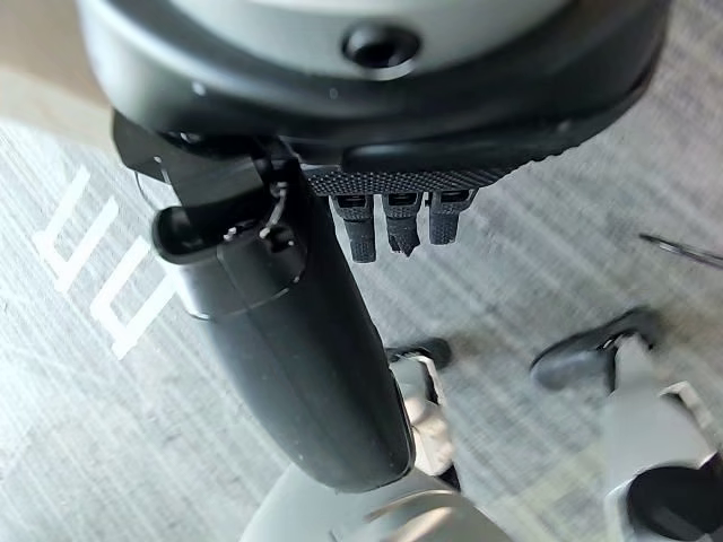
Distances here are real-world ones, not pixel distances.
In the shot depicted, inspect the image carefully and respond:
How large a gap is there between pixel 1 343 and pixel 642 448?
131.1 centimetres

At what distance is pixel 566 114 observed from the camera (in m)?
0.053

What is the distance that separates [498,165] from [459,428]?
590mm

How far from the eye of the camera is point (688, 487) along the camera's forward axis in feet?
0.796

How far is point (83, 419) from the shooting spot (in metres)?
0.798

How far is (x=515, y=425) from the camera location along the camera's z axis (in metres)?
0.552

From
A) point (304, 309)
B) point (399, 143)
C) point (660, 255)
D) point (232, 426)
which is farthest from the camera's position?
point (232, 426)

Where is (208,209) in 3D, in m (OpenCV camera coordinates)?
(-0.031, -0.015, 0.070)

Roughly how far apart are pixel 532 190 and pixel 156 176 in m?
0.566

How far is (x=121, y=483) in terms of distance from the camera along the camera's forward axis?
0.774 metres

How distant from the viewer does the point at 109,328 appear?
2.509ft

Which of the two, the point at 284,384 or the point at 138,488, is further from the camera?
the point at 138,488

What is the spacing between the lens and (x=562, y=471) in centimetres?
53.7

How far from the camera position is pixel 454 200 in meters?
0.108

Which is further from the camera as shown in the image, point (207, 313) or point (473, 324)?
point (473, 324)

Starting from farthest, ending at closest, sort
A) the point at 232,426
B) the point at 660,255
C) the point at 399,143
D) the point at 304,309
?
the point at 232,426 > the point at 660,255 > the point at 304,309 > the point at 399,143

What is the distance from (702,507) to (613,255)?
0.368m

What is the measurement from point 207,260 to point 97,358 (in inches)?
36.45

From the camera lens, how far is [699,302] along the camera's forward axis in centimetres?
47.9

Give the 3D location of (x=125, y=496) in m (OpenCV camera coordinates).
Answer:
(-0.535, 0.485, 0.771)

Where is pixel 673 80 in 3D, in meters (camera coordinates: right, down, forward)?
(0.441, -0.286, 0.469)

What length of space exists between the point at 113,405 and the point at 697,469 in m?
0.976

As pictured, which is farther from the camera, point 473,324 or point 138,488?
point 138,488
